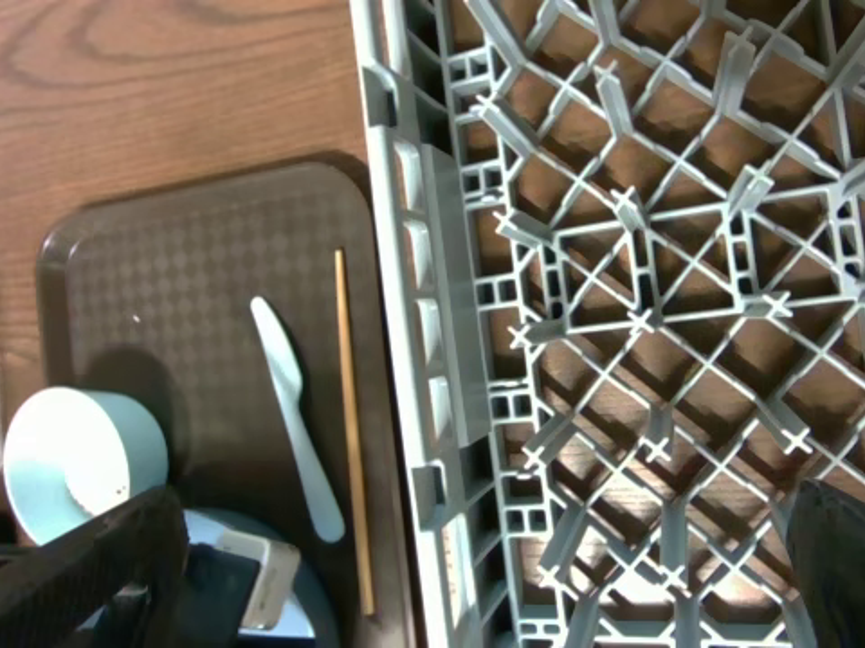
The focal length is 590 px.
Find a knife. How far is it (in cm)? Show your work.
Pixel: (271, 332)
Edge pixels: (264, 299), (333, 541)
Apparent size = sqrt((333 - 264)**2 + (541 - 299)**2) = 252 px
Physical size ~ 17.0 cm
Depth = focal length * physical size / apparent size = 590 * 17.0 / 252 = 39.8 cm
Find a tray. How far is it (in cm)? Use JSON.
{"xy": [159, 261], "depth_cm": 43.1}
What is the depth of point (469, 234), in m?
0.346
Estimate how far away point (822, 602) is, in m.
0.084
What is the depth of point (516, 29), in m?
0.339
